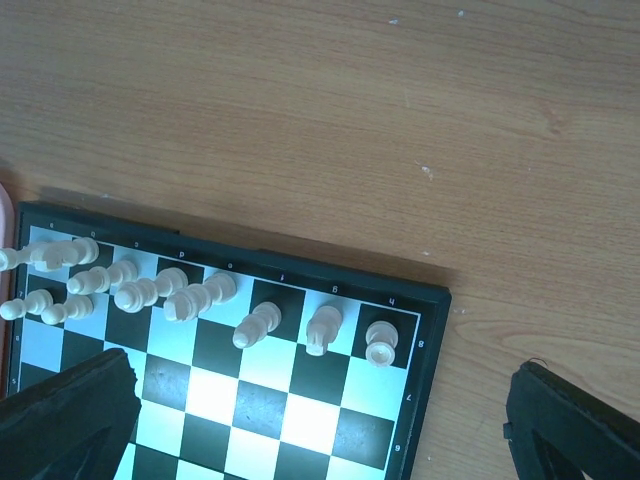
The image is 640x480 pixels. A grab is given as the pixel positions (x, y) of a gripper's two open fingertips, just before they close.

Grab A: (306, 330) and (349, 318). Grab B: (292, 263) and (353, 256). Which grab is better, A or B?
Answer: A

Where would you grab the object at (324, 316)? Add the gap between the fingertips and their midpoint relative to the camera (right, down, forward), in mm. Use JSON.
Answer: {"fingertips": [[298, 330], [357, 318]], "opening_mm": 34, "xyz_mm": [4, 46, 212]}

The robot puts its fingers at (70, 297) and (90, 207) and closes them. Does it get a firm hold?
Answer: Yes

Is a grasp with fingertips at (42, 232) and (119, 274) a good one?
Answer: No

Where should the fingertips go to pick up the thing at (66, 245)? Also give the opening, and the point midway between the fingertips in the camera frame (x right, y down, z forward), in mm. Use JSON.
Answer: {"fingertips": [[65, 268], [92, 238]], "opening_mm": 28, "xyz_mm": [-149, 9, 240]}

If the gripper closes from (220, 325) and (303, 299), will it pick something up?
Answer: No

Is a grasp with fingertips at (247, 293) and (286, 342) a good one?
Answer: Yes

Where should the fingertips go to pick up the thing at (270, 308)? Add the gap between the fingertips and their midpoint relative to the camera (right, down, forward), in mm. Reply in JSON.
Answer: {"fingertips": [[237, 317], [292, 324]], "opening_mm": 32, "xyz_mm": [-31, 45, 217]}

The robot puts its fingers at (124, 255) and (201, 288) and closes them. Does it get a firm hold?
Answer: No

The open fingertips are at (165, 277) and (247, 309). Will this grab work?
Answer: Yes

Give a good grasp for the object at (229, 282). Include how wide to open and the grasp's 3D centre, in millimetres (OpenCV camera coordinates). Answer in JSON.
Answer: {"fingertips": [[196, 323], [214, 265]], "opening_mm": 34, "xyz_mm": [-61, 30, 208]}

